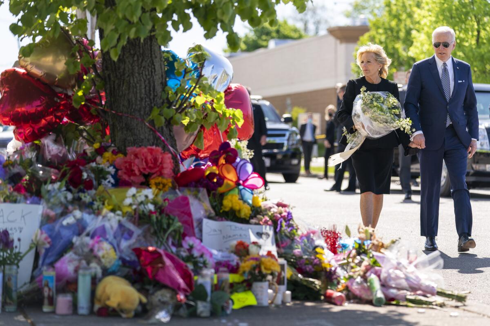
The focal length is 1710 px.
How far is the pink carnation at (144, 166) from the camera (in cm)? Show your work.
Edge pixels: (115, 166), (173, 160)
Real size ~ 39.4 cm
Size in pixels = sqrt((173 - 115)**2 + (166 - 160)**2) = 58 px
Distance = focal length * real size / size in pixels = 1710 * 39.4 / 58 = 1161.6 cm
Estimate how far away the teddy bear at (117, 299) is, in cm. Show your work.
Edge pixels: (94, 299), (146, 299)
Real size ~ 29.0 cm
Size in pixels = 146 - 94 = 52 px
Distance = focal length * real size / size in pixels = 1710 * 29.0 / 52 = 953.7 cm
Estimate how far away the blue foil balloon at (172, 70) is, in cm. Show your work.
Edge pixels: (170, 50), (175, 90)
Real size ~ 31.3 cm
Size in pixels = sqrt((175 - 170)**2 + (90 - 50)**2) = 40 px
Distance = focal length * real size / size in pixels = 1710 * 31.3 / 40 = 1338.1 cm
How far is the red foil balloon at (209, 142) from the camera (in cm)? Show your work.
Edge pixels: (183, 159), (217, 126)
Real size ~ 37.6 cm
Size in pixels = sqrt((217 - 183)**2 + (159 - 126)**2) = 47 px
Distance = focal length * real size / size in pixels = 1710 * 37.6 / 47 = 1368.0 cm
